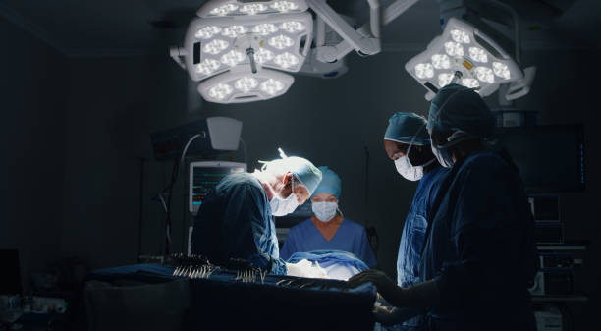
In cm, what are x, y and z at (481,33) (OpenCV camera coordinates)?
(79, -58, 211)

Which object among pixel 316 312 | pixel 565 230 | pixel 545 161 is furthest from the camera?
pixel 565 230

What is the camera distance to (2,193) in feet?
11.7

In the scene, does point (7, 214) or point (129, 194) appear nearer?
point (7, 214)

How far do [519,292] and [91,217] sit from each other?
3981 mm

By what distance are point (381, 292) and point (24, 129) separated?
11.9 ft

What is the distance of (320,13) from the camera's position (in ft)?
6.56

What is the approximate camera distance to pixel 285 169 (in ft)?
7.89

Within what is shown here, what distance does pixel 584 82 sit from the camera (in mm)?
4125

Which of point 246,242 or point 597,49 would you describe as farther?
point 597,49

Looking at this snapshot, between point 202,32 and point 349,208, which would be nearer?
point 202,32

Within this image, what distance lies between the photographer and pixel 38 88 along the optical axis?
13.3ft

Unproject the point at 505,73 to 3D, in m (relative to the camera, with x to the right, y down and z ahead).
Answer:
(0.95, -0.43, 2.23)

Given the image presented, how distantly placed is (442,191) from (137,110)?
3.59m

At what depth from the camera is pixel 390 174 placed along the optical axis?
420 cm

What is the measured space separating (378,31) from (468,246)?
1.20m

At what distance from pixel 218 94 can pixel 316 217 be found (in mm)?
1523

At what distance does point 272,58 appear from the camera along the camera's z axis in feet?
7.34

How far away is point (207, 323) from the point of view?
43.2 inches

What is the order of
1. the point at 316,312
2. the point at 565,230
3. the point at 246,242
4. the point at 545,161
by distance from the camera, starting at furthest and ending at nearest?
the point at 565,230
the point at 545,161
the point at 246,242
the point at 316,312

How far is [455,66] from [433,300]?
4.76 ft

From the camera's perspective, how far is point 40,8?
11.5 feet

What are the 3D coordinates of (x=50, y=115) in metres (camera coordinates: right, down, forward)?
(-2.19, -0.44, 4.23)
